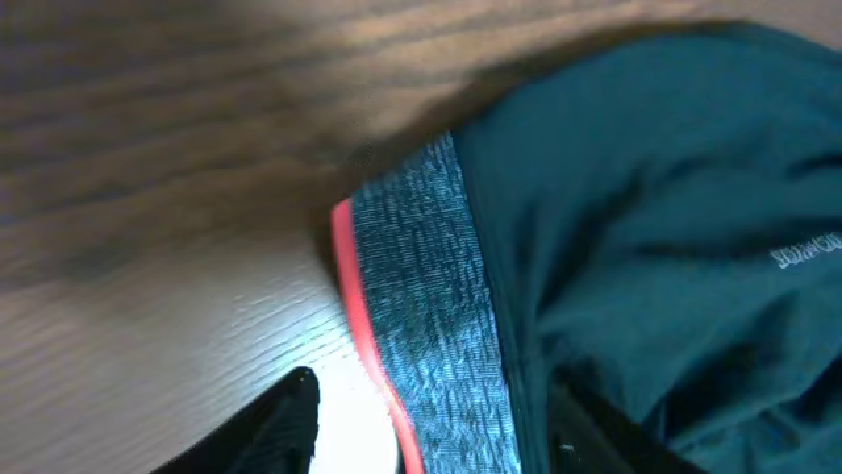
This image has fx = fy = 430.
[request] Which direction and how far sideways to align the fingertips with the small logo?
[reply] It's 16.3 cm to the right.
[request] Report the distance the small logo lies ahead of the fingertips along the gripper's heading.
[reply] 9.4 cm forward.
